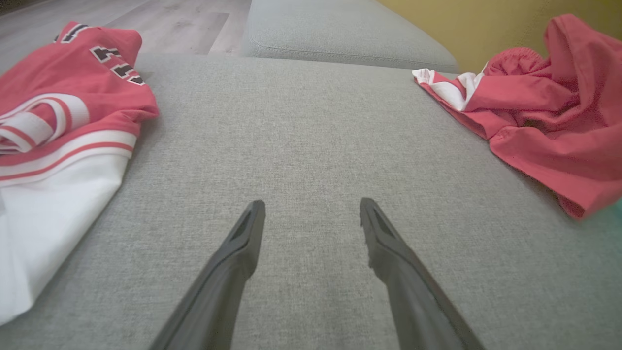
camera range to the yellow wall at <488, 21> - 58.2 cm
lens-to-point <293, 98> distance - 25.8 cm
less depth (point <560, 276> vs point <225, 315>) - point <225, 315>
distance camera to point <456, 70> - 61.0 cm
